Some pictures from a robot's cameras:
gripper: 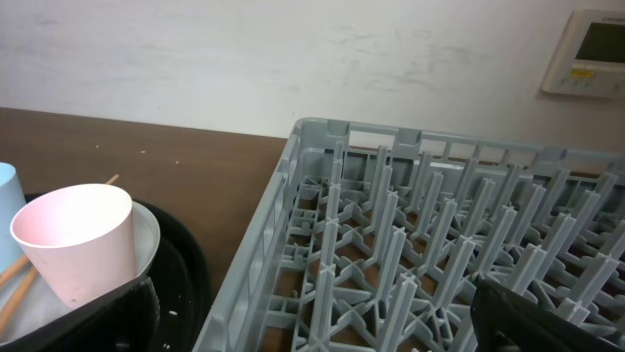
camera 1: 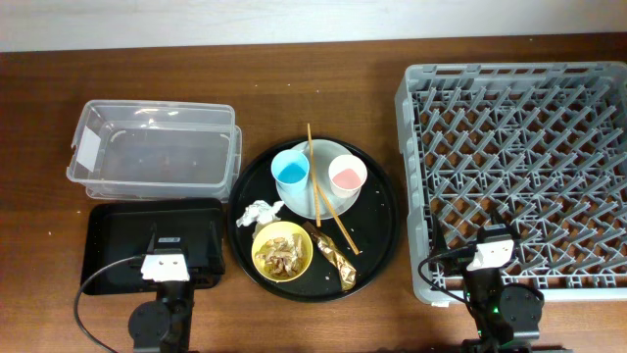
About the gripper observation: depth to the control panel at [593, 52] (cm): 52.1
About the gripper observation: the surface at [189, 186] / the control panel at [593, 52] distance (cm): 66.6
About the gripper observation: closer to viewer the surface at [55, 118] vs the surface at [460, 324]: surface at [460, 324]
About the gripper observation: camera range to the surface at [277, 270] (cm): 31.0
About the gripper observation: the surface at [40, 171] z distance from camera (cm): 46.1
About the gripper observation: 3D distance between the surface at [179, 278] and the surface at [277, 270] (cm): 9.3
